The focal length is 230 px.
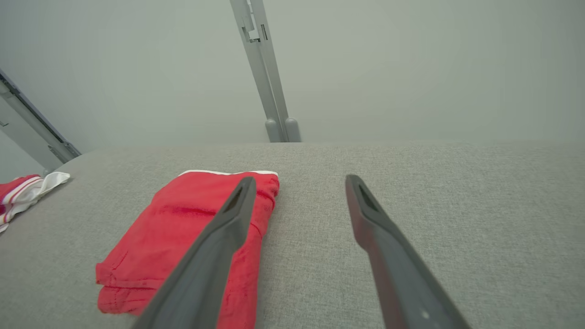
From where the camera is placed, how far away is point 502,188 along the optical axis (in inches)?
9.84

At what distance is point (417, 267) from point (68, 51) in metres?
1.068

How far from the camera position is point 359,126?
68.6 cm

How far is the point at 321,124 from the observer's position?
2.328 ft

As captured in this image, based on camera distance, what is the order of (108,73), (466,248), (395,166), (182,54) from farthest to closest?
(108,73) > (182,54) > (395,166) > (466,248)

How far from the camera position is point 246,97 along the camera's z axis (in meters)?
0.700

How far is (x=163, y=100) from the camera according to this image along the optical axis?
0.763 m

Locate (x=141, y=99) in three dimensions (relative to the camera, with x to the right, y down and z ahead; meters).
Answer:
(-0.528, -0.225, 0.778)

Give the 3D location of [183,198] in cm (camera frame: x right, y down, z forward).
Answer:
(-11.7, 3.8, 24.2)

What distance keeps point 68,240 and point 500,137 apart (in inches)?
38.35

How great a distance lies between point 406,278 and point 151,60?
0.837 metres

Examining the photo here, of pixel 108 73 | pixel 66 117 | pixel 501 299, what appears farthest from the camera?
pixel 66 117

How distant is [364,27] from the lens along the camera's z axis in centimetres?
51.0

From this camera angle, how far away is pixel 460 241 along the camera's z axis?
212 millimetres

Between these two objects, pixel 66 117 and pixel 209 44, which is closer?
pixel 209 44

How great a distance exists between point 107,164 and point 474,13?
0.834 meters

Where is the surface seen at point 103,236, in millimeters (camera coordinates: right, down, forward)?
(-258, 99, 300)

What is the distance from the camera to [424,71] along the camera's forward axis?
1.800 feet

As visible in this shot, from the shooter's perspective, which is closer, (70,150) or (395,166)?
(395,166)

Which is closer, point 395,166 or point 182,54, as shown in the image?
point 395,166

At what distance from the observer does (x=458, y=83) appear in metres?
0.549

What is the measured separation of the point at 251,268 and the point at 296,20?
55.1 cm

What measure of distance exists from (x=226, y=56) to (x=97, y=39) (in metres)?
0.414
